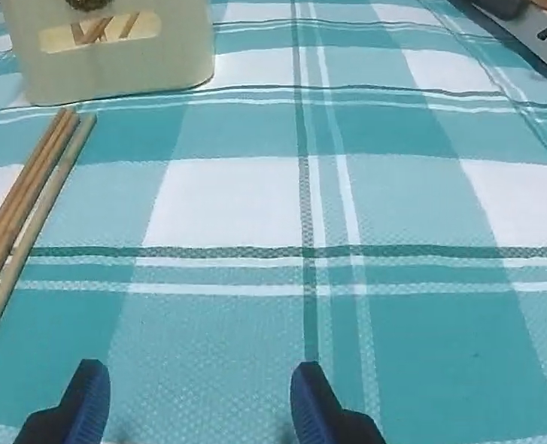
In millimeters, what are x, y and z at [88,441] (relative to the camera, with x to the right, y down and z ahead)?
(-42, 51, 92)

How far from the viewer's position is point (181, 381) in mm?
161

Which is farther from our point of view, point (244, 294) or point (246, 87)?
point (246, 87)

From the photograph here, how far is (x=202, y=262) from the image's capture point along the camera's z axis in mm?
208

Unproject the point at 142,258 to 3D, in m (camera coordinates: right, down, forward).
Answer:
(-0.061, 0.017, 0.210)

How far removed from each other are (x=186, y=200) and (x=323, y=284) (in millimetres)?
89

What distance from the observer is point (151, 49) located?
0.32 meters

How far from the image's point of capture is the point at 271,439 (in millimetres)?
144

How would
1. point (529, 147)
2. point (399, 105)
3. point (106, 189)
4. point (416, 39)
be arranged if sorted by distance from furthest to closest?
point (416, 39)
point (399, 105)
point (529, 147)
point (106, 189)

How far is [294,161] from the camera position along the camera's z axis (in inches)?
10.53

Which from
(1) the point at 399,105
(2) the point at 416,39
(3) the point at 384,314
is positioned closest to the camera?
(3) the point at 384,314

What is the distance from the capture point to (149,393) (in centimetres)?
15.7

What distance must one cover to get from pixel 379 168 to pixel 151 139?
0.476ft

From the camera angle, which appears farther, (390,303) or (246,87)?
(246,87)

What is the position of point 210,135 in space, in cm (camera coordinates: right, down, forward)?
(-4.0, -5.6, 29.3)

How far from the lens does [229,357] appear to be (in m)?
0.17

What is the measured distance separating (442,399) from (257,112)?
0.23 m

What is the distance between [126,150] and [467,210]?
207 millimetres

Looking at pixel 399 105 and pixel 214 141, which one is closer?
pixel 214 141

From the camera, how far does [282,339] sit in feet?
0.58

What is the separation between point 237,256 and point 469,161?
0.525 feet

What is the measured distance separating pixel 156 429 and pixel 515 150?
0.27 m

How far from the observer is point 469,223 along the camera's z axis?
22.7 centimetres
